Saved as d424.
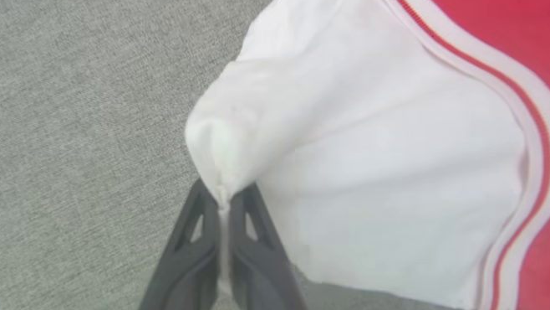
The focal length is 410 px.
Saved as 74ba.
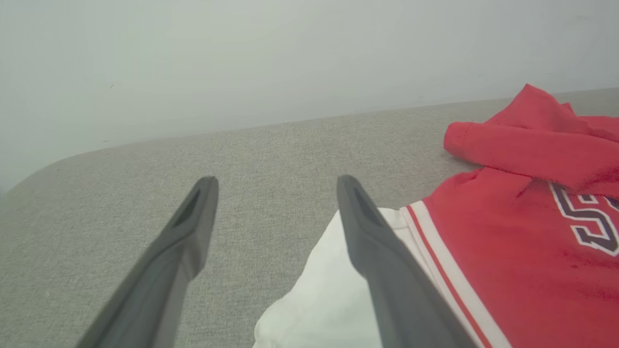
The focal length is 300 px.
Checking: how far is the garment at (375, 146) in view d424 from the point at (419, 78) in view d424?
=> Just about 3.4 centimeters.
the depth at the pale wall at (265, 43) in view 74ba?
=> Close to 50.3 centimeters.
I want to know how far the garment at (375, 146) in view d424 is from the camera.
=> It's about 13.8 centimeters away.
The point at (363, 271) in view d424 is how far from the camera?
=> 14.1 centimeters, roughly.
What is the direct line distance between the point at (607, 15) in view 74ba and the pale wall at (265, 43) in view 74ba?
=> It comes to 61.2 centimeters.
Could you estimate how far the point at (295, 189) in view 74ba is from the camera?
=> The point at (295, 189) in view 74ba sits about 28.0 centimeters away.
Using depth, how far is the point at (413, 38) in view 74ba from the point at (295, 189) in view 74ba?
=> Straight line: 39.9 centimeters.
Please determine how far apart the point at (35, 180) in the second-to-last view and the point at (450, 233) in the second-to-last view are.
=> Approximately 16.3 centimeters.
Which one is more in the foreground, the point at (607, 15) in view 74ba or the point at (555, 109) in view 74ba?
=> Going with the point at (555, 109) in view 74ba.
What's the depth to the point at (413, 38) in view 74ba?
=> 52.3 centimeters from the camera.
